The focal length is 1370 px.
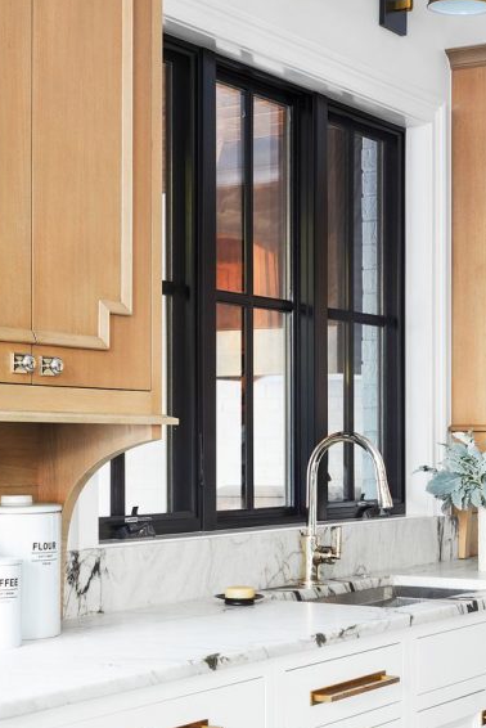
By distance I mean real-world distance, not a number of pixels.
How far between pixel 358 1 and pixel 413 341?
41.3 inches

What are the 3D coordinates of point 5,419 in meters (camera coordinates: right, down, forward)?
(-0.38, 0.09, 2.21)

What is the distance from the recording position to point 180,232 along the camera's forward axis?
11.2ft

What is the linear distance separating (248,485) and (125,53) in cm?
145

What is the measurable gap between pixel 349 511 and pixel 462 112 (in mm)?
1358

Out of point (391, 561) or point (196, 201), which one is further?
point (391, 561)

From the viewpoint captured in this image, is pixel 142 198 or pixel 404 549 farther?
pixel 404 549

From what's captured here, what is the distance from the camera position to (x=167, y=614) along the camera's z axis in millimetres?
2890

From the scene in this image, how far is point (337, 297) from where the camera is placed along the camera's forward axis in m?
4.08

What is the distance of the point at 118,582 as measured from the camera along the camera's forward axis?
2966 millimetres

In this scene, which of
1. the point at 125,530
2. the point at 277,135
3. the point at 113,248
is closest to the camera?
the point at 113,248

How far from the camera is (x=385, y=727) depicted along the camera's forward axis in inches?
112

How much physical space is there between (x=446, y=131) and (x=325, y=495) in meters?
1.29

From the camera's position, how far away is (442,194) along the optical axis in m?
4.36

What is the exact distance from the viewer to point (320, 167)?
3865mm

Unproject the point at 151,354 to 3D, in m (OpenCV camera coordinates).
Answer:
(-0.17, -0.02, 2.54)

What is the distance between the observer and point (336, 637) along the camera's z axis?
2.65m

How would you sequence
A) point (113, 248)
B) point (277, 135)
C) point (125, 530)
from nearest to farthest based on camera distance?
point (113, 248)
point (125, 530)
point (277, 135)

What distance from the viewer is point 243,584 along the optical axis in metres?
3.37

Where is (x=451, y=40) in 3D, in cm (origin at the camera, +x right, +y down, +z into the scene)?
(67, -103, 444)

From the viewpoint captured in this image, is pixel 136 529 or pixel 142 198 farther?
pixel 136 529

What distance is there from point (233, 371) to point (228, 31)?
0.86 meters

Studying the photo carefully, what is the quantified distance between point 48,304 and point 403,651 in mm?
1160
